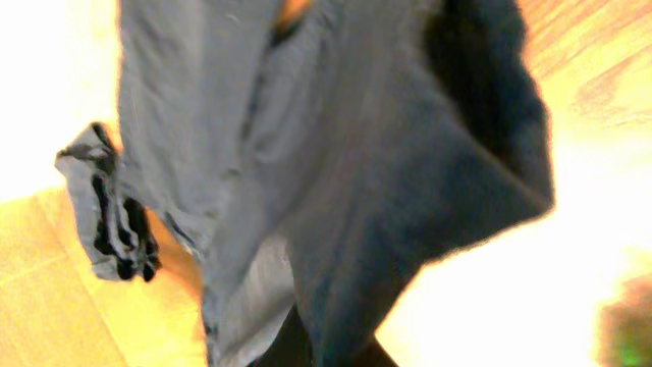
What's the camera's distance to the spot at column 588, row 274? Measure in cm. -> 21.8 cm
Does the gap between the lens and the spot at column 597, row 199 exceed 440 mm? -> no
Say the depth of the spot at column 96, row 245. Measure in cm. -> 56.8 cm
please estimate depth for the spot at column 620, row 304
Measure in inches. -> 8.4 in
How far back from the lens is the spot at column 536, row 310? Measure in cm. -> 24.4 cm
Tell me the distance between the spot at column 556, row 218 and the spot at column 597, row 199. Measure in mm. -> 25 mm
